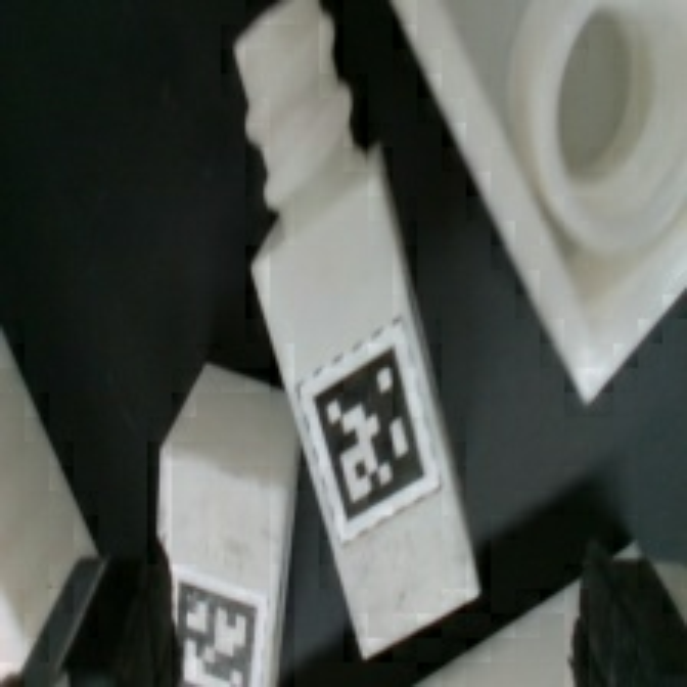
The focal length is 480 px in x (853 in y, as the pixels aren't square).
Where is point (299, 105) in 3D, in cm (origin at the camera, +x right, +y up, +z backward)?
(-1.1, 3.0, -11.1)

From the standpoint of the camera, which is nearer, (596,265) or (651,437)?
(596,265)

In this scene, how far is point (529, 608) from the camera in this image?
0.155 metres

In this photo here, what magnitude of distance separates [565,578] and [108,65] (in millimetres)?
159

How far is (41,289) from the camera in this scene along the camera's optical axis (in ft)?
0.484

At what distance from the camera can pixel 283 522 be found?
0.409 ft

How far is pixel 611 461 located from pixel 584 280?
47 mm

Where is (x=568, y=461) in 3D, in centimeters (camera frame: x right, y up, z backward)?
(6.5, -2.1, -14.4)

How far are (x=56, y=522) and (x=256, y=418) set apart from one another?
2.66 inches

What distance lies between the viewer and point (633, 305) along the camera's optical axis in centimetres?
10.4

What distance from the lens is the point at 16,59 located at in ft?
0.443

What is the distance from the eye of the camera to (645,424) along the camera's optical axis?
0.140 m

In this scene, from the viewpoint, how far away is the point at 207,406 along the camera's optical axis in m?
0.135

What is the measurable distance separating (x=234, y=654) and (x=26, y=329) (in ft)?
0.285

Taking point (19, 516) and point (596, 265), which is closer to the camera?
point (596, 265)

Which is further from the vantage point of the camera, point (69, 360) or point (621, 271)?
point (69, 360)

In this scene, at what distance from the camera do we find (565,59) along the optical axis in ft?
0.383

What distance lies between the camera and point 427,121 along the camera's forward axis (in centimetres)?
12.9

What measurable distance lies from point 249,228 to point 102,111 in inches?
1.74

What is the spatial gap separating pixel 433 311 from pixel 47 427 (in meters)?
0.124

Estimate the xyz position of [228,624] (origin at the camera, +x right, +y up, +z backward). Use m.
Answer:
(-0.032, -0.043, -0.130)
